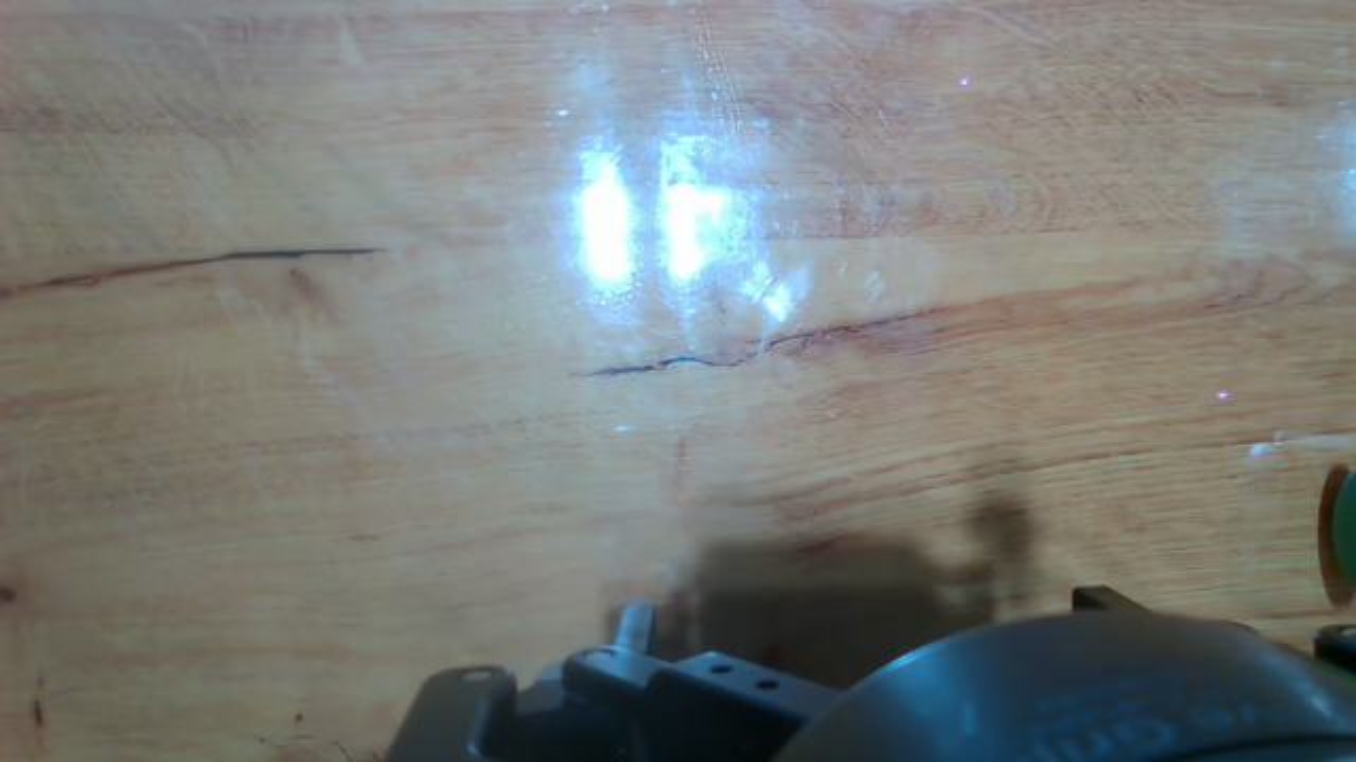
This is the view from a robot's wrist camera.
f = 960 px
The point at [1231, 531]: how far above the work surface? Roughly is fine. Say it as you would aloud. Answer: Zero millimetres
